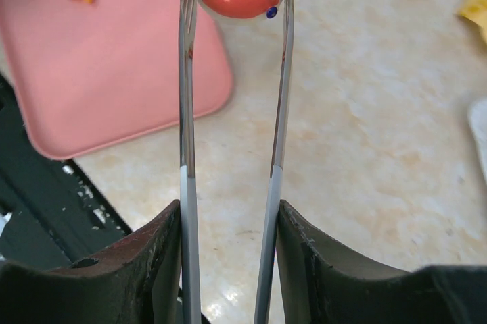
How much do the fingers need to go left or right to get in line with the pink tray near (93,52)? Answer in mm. left by 154
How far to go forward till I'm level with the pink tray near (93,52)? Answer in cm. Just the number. 21.4
